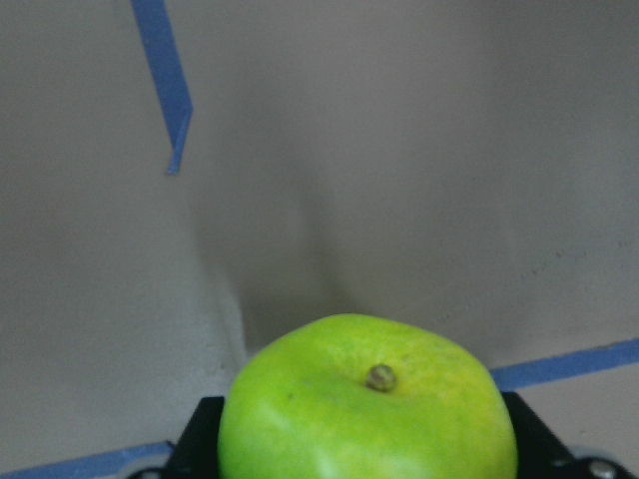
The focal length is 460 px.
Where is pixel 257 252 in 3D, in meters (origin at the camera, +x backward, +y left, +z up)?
(-0.158, 0.023, -0.006)

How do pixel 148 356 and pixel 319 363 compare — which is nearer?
pixel 319 363

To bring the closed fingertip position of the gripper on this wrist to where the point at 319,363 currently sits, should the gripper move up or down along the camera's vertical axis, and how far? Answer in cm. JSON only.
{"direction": "up", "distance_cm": 2.4}

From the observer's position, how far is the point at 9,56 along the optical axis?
144 millimetres

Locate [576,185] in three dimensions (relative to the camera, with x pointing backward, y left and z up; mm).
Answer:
(-153, -83, 17)

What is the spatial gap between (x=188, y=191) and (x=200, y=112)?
26mm

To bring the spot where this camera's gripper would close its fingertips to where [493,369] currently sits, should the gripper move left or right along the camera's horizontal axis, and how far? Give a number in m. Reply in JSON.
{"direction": "right", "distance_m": 0.050}

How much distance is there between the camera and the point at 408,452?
0.362 ft

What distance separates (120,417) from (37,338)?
0.136ft

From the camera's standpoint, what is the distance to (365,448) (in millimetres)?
110

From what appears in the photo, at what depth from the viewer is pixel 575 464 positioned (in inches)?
4.15

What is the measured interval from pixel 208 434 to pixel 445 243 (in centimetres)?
9.5

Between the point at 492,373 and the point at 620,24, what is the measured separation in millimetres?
123

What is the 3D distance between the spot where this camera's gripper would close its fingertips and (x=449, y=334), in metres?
0.042

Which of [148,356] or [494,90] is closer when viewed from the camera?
[494,90]

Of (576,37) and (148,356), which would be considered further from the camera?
(148,356)

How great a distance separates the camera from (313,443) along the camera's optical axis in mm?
112

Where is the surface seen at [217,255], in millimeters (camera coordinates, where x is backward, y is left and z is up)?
(-158, 37, -7)

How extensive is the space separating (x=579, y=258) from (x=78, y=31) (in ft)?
0.589

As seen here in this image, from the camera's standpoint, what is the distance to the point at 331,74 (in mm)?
145

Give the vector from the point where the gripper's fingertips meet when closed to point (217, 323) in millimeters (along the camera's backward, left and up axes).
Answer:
(-4, 49, 29)

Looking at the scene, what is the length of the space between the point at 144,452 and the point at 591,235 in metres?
0.181

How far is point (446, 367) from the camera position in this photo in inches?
5.27

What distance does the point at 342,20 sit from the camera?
0.142 m

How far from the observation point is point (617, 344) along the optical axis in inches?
6.53
